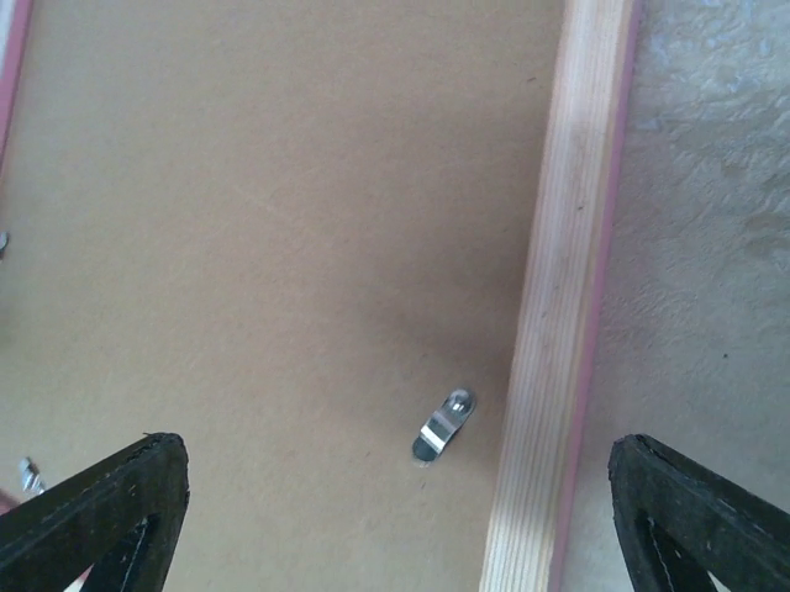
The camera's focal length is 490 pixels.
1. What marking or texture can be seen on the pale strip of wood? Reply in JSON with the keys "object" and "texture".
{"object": "pale wooden strip", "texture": "fine lengthwise grain lines"}
2. Does the metal clip at pixel (442, 426) lie on the left-hand or right-hand side of the gripper?
Right.
3. Tell me the sideways offset of the spot at pixel (562, 308) relative to the end effector.
Right 41 millimeters.
4. To center the gripper's aim on the spot at pixel (562, 308), which vertical direction in the camera picture?
Up.
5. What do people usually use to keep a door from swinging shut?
A doorstop
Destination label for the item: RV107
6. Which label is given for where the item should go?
RV107
7. How far to go forward till I'm level with the spot at pixel (562, 308)?
38 millimeters.
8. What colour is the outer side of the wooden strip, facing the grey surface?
The outer side of the strip is pink.
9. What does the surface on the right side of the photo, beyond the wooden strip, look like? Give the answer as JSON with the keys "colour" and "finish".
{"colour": "grey", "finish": "slightly shiny and uneven"}
